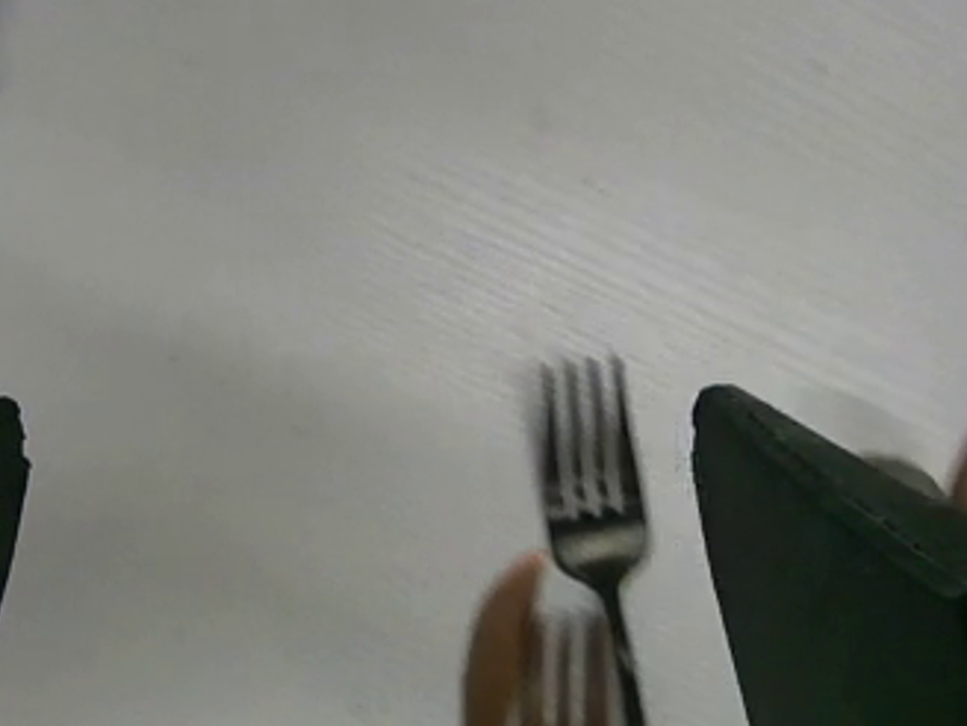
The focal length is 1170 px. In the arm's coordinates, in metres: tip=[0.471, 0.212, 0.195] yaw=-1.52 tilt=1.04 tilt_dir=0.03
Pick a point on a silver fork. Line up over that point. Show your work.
Silver fork: pixel (585, 464)
Spot straight below the gripper: (363, 441)
Error right in the picture ≈ 0.058 m
Error up in the picture ≈ -0.007 m
Picture right, in the arm's axes = (cos(yaw), sin(yaw)) = (cos(-1.52), sin(-1.52)) = (0.051, -0.999)
Picture up, in the arm's axes = (-sin(yaw), cos(yaw)) = (0.999, 0.051)
Move = error right * picture right + error up * picture up = 0.058 * (0.051, -0.999) + (-0.007) * (0.999, 0.051) = (-0.004, -0.058) m
Target = tip + move = (0.471, 0.212) + (-0.004, -0.058) = (0.467, 0.154) m
Distance to move = sqrt((-0.004)^2 + (-0.058)^2) = 0.058 m
Lined up to begin with (within 0.02 m)? 0.058 >= 0.02, so no
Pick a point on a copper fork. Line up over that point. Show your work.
Copper fork: pixel (564, 650)
Spot straight below the gripper: (363, 441)
Error right in the picture ≈ 0.052 m
Error up in the picture ≈ -0.055 m
Picture right, in the arm's axes = (cos(yaw), sin(yaw)) = (cos(-1.52), sin(-1.52)) = (0.051, -0.999)
Picture up, in the arm's axes = (-sin(yaw), cos(yaw)) = (0.999, 0.051)
Move = error right * picture right + error up * picture up = 0.052 * (0.051, -0.999) + (-0.055) * (0.999, 0.051) = (-0.052, -0.055) m
Target = tip + move = (0.471, 0.212) + (-0.052, -0.055) = (0.419, 0.157) m
Distance to move = sqrt((-0.052)^2 + (-0.055)^2) = 0.076 m
Lined up to begin with (within 0.02 m)? 0.076 >= 0.02, so no
